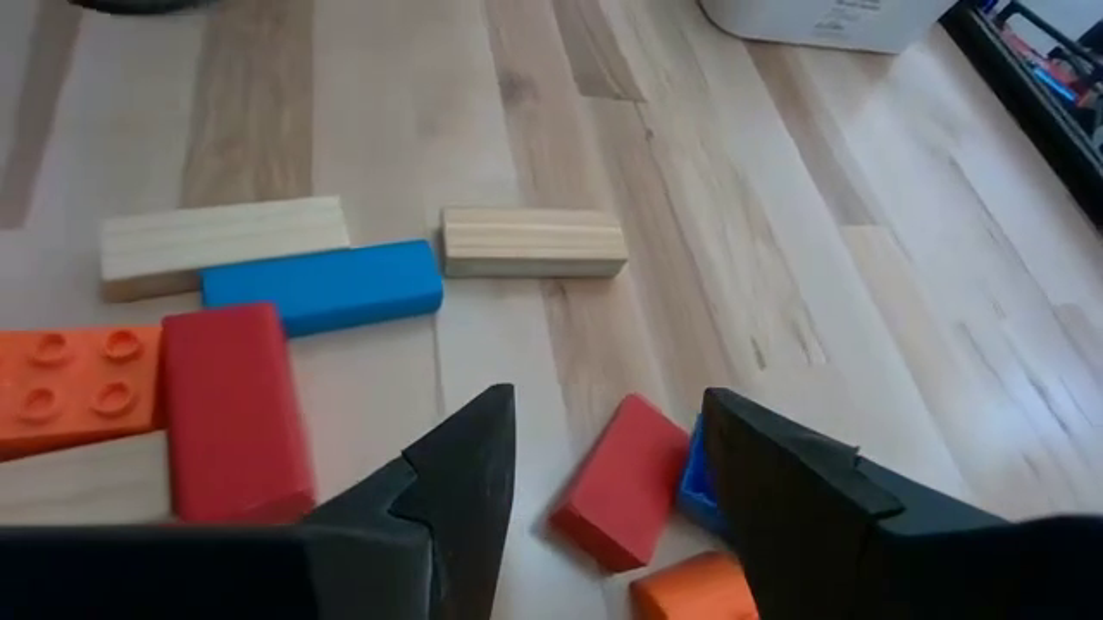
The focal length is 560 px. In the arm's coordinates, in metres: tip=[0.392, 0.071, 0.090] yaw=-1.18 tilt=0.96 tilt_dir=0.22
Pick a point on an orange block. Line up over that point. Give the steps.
Orange block: pixel (78, 372)
Spot straight below the gripper: (523, 517)
Error right in the picture: about -0.130 m
Error up in the picture: about 0.025 m
Picture right, in the arm's axes = (cos(yaw), sin(yaw)) = (cos(-1.18), sin(-1.18)) = (0.381, -0.925)
Picture up, in the arm's axes = (-sin(yaw), cos(yaw)) = (0.925, 0.381)
Move = error right * picture right + error up * picture up = -0.130 * (0.381, -0.925) + 0.025 * (0.925, 0.381) = (-0.026, 0.130) m
New position = tip + move = (0.392, 0.071) + (-0.026, 0.130) = (0.366, 0.201) m
Length of the move = sqrt((-0.026)^2 + 0.130^2) = 0.133 m
Already lined up (within 0.02 m)? 0.133 >= 0.02, so no
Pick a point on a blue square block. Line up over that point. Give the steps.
Blue square block: pixel (338, 290)
Spot straight below the gripper: (523, 517)
Error right in the picture: about -0.071 m
Error up in the picture: about 0.066 m
Picture right, in the arm's axes = (cos(yaw), sin(yaw)) = (cos(-1.18), sin(-1.18)) = (0.381, -0.925)
Picture up, in the arm's axes = (-sin(yaw), cos(yaw)) = (0.925, 0.381)
Move = error right * picture right + error up * picture up = -0.071 * (0.381, -0.925) + 0.066 * (0.925, 0.381) = (0.034, 0.091) m
New position = tip + move = (0.392, 0.071) + (0.034, 0.091) = (0.426, 0.162) m
Length of the move = sqrt(0.034^2 + 0.091^2) = 0.097 m
Already lined up (within 0.02 m)? 0.097 >= 0.02, so no
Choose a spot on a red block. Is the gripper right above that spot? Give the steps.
Red block: pixel (238, 457)
Spot straight below the gripper: (523, 517)
Error right in the picture: about -0.082 m
Error up in the picture: about 0.003 m
Picture right, in the arm's axes = (cos(yaw), sin(yaw)) = (cos(-1.18), sin(-1.18)) = (0.381, -0.925)
Picture up, in the arm's axes = (-sin(yaw), cos(yaw)) = (0.925, 0.381)
Move = error right * picture right + error up * picture up = -0.082 * (0.381, -0.925) + 0.003 * (0.925, 0.381) = (-0.028, 0.077) m
New position = tip + move = (0.392, 0.071) + (-0.028, 0.077) = (0.364, 0.148) m
Length of the move = sqrt((-0.028)^2 + 0.077^2) = 0.082 m
Lined up (within 0.02 m)? 0.082 >= 0.02, so no
